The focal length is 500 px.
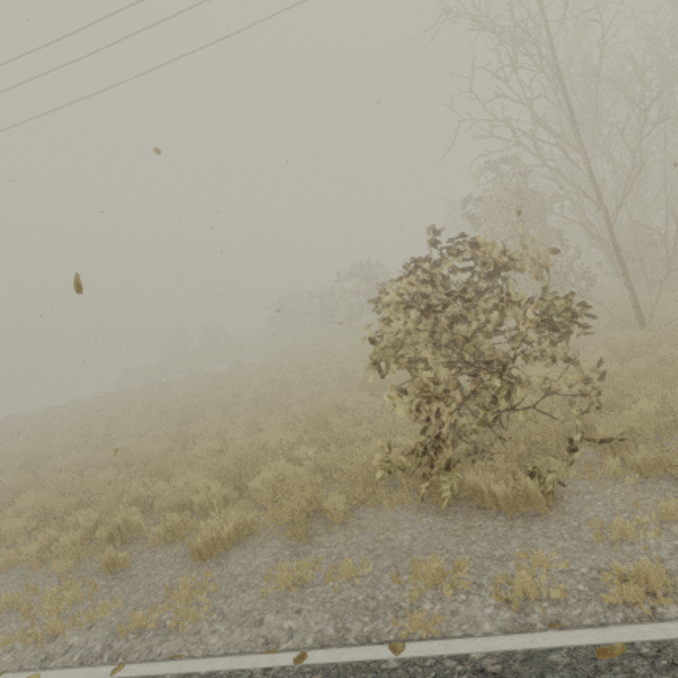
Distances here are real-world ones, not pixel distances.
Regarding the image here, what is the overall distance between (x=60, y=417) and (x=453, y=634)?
21.9m

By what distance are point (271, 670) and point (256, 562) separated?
206 cm

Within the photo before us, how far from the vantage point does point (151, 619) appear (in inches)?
221

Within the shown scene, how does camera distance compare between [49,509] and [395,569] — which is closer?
[395,569]

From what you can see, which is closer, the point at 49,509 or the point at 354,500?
the point at 354,500

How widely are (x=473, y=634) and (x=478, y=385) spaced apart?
10.1ft

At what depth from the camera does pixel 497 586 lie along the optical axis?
4.89 m

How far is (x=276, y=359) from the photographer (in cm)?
2156

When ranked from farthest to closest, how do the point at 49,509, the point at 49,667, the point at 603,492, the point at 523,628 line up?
1. the point at 49,509
2. the point at 603,492
3. the point at 49,667
4. the point at 523,628

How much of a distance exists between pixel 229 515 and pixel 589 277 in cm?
1227

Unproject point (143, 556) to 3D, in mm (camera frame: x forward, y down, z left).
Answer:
(7123, 2984, 2764)

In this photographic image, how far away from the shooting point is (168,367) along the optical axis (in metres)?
33.5

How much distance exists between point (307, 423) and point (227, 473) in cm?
203

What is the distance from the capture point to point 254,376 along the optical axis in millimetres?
19319

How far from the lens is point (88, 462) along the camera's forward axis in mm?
12949

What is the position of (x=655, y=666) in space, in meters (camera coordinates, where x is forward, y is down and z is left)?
(3.56, 1.98, -1.91)

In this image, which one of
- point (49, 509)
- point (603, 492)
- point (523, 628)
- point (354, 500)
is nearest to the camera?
point (523, 628)

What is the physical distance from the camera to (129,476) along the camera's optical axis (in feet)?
34.3

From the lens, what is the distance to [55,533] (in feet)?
26.6

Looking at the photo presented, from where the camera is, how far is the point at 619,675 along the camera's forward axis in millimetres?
3548

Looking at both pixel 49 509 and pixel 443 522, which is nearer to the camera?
pixel 443 522
